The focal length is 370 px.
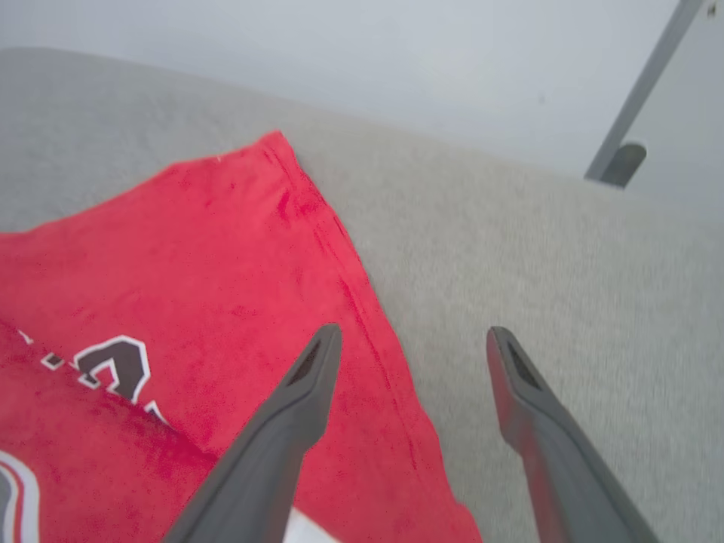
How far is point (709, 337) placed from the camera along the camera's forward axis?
239mm

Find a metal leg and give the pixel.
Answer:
[635, 99]

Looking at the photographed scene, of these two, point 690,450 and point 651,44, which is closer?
point 690,450

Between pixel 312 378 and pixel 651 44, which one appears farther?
pixel 651 44

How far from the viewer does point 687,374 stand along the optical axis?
22.4 cm

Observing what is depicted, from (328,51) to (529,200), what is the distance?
1.327ft

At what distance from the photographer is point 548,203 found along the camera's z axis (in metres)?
0.308

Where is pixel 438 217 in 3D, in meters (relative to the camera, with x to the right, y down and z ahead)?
(0.061, -0.042, 0.291)

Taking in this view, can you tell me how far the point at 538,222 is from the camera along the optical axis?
0.963ft

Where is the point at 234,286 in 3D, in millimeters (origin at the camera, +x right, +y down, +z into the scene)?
(-84, 11, 260)

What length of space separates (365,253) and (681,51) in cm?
50.1

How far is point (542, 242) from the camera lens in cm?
28.1

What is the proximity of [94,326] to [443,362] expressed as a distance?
0.708ft

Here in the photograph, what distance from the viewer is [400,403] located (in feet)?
0.700

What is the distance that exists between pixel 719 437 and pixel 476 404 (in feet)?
0.522

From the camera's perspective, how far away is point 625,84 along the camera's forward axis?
413 millimetres

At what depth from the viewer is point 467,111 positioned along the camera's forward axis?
0.532 m

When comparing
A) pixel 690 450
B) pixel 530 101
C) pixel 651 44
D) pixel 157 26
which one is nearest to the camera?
pixel 690 450
